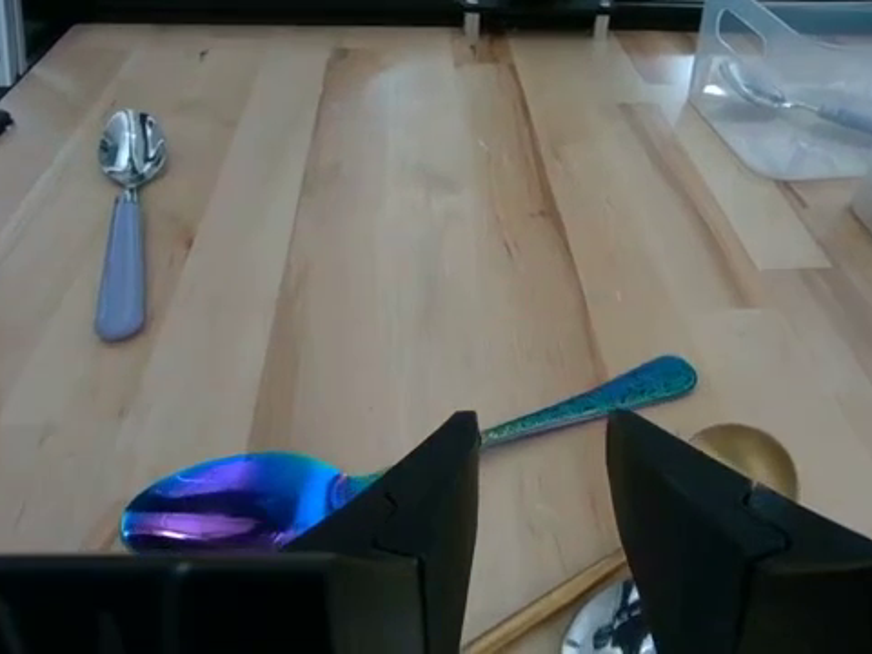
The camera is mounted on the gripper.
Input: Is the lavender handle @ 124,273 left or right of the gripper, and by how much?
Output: 18.1 cm to the left
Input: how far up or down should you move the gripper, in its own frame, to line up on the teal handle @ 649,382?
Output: 4.9 cm down
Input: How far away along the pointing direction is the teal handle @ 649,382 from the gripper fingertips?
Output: 12.2 cm
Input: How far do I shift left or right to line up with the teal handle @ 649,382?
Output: 5.1 cm to the right
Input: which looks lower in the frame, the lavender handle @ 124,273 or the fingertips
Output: the fingertips
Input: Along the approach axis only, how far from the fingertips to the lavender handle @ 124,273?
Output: 16.3 cm
